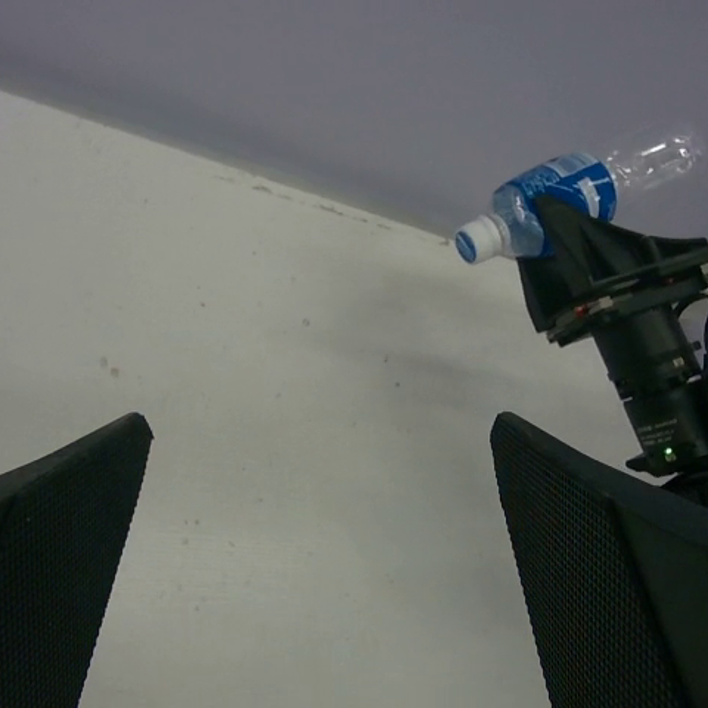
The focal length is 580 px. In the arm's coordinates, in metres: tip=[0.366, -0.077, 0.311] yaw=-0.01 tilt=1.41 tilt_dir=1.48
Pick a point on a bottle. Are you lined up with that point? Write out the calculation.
Bottle: at (648, 158)
Spot straight below the gripper: (116, 605)
Gap right in the picture ~ 0.268 m
Gap up in the picture ~ 0.284 m
Picture right, in the arm's axes = (cos(yaw), sin(yaw)) = (cos(-0.01), sin(-0.01)) = (1.000, -0.010)
Picture up, in the arm's axes = (-sin(yaw), cos(yaw)) = (0.010, 1.000)
Move = gap right * picture right + gap up * picture up = 0.268 * (1.000, -0.010) + 0.284 * (0.010, 1.000) = (0.271, 0.281) m
Target = tip + move = (0.366, -0.077) + (0.271, 0.281) = (0.637, 0.204) m
Length of the move = sqrt(0.271**2 + 0.281**2) = 0.390 m
Lined up (within 0.02 m)? 0.390 >= 0.02, so no
